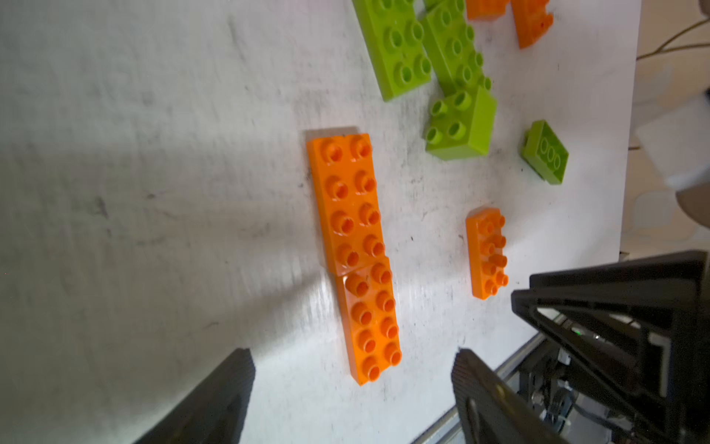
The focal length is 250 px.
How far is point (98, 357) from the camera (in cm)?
8.6
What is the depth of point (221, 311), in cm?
10.5
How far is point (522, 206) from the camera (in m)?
0.232
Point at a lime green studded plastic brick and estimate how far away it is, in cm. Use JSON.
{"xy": [393, 30], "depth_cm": 12.1}
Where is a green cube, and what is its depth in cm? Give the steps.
Position in the image: (459, 131)
Edge pixels: (431, 117), (492, 128)
Size in pixels = sqrt((492 - 431)**2 + (128 - 117)**2) = 62 px
Physical size ~ 3.5 cm
Distance = focal length * physical size / size in pixels = 250 * 3.5 / 62 = 14.1 cm
